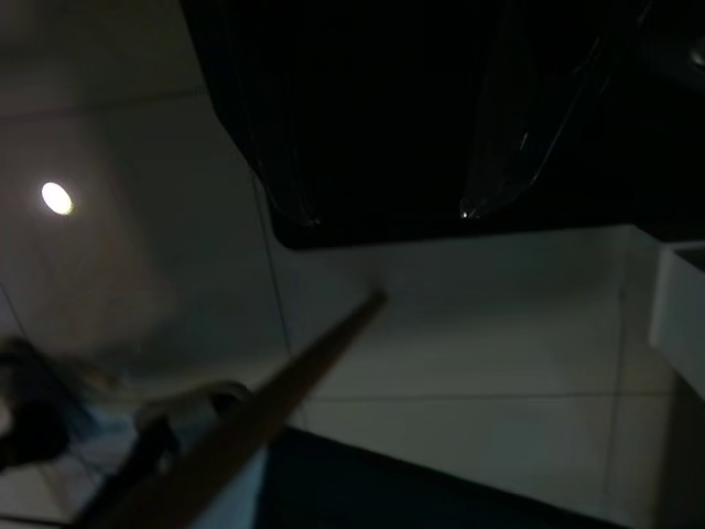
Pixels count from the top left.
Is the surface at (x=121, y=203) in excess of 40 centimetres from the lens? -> yes
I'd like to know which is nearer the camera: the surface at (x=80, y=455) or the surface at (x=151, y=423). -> the surface at (x=151, y=423)
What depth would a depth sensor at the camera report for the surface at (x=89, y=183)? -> ~84.7 centimetres
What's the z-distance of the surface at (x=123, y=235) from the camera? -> ~84.8 centimetres
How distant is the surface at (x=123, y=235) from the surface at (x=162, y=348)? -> ~24.7 centimetres
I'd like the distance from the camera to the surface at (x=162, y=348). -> ~91.7 centimetres
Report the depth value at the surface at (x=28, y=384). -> ~96.1 centimetres
